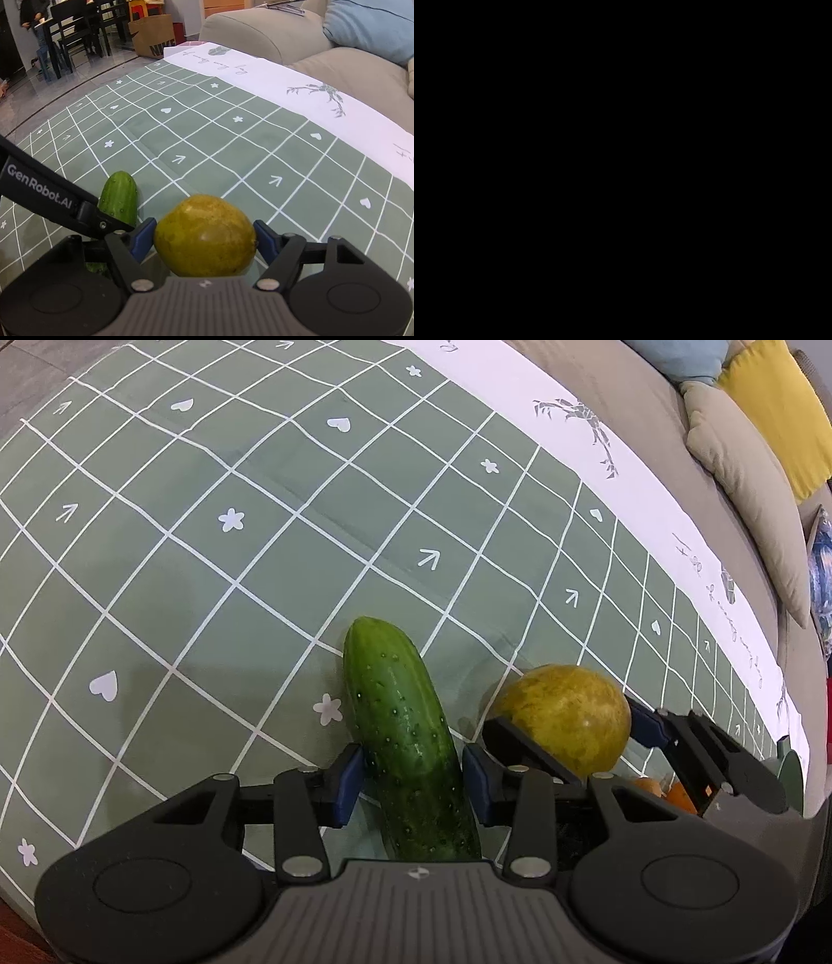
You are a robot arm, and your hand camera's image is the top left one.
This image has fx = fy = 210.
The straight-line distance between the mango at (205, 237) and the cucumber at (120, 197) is ten centimetres.
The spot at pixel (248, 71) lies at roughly thirty-nine centimetres from the camera.
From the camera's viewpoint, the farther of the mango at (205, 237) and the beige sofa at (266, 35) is the beige sofa.
